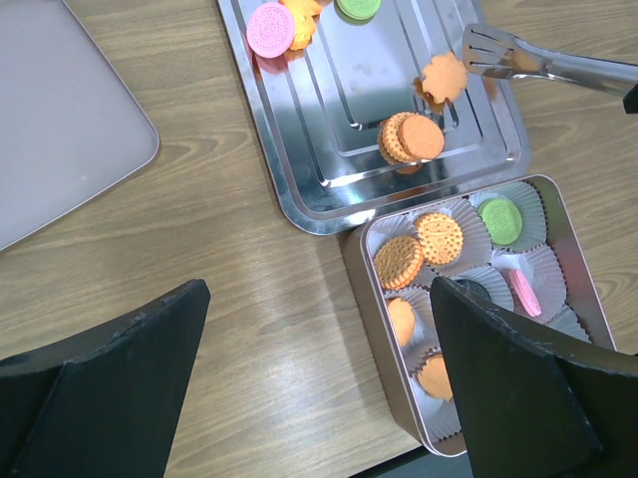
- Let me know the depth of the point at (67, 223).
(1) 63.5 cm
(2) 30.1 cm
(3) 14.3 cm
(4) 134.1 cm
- (2)
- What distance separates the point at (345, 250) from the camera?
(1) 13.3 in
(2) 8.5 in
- (1)
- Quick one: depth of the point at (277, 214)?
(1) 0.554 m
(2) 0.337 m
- (2)
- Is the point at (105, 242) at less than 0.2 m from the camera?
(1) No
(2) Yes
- (1)
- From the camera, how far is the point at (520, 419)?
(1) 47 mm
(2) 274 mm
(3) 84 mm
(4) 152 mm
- (3)
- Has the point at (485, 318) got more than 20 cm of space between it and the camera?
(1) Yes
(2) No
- (2)
